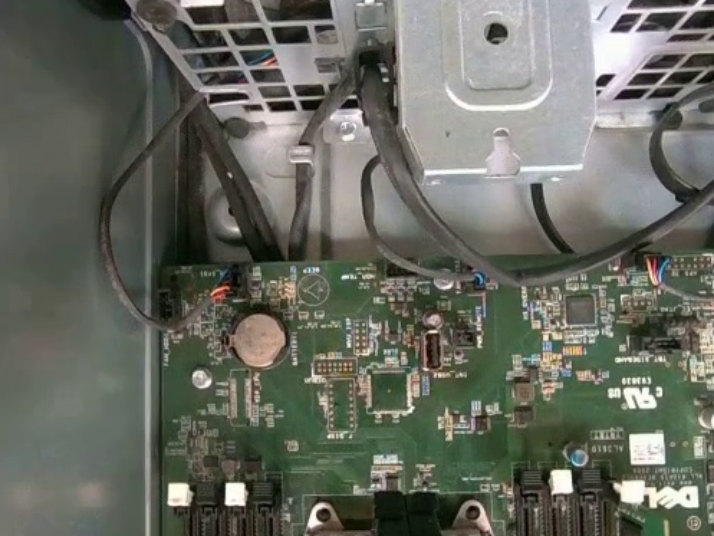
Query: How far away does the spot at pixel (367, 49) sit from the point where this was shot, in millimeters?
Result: 167 mm.
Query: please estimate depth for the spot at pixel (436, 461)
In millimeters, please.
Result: Roughly 211 mm from the viewpoint.
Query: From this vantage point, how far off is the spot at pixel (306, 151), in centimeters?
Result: It's roughly 23.9 cm from the lens.
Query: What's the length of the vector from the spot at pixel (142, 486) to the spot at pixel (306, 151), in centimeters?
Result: 14.4 cm
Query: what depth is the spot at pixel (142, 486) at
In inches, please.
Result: It's roughly 8.2 in from the lens.
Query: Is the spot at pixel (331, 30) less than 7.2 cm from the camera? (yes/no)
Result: No.
